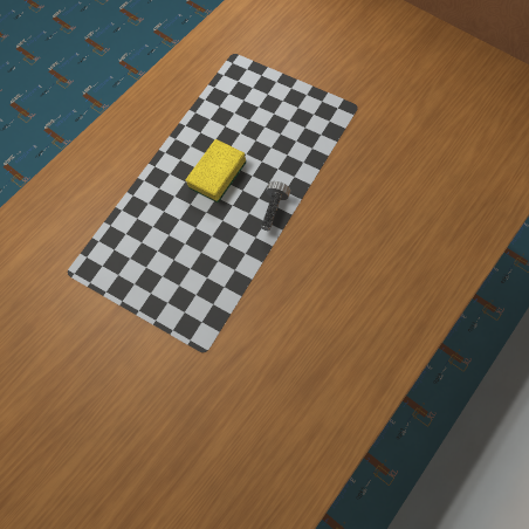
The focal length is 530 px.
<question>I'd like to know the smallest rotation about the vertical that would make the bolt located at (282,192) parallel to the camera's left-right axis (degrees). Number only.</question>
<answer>72</answer>
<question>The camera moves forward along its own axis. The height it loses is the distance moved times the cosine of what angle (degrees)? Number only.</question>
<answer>22</answer>
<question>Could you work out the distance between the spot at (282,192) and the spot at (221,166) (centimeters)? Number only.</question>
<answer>11.4</answer>
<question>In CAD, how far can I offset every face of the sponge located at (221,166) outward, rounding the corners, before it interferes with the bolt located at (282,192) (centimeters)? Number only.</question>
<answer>6.3</answer>
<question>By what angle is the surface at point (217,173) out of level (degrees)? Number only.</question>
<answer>0</answer>
